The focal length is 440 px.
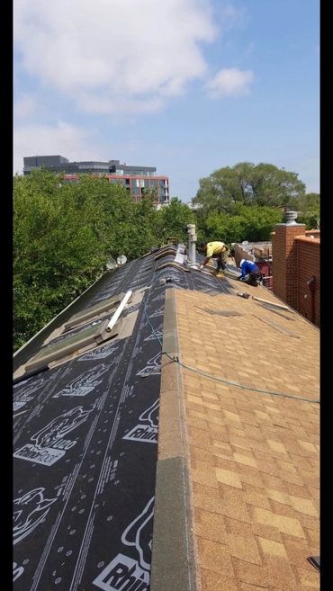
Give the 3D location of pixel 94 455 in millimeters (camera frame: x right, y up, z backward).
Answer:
(-628, -1389, -3855)

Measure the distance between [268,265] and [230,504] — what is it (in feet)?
97.7

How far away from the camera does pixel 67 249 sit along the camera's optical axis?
17.8 m

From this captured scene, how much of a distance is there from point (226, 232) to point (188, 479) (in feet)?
173

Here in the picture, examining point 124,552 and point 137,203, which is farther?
point 137,203

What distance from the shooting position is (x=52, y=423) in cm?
501

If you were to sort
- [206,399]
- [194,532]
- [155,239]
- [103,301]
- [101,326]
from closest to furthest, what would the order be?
[194,532]
[206,399]
[101,326]
[103,301]
[155,239]

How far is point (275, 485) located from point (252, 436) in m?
0.68

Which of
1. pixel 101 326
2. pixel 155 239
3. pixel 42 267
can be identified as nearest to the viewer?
pixel 101 326

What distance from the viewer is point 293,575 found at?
97.6 inches

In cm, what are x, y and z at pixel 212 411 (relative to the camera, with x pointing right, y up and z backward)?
(44, -111, -424)

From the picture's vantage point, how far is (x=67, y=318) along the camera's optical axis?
12430 mm

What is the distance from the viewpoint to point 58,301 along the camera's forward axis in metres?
18.1

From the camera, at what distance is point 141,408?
4234mm

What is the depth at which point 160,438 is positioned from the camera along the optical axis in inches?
136

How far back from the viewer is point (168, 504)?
2.67m

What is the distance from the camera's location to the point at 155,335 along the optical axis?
6234mm

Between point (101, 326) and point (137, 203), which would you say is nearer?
point (101, 326)

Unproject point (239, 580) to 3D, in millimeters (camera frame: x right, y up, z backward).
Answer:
(374, -1456, -2270)

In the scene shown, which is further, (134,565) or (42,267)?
(42,267)

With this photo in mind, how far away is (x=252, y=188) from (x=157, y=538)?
6688cm

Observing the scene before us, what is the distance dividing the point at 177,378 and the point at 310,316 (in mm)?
8475

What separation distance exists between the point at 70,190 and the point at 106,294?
18969 mm
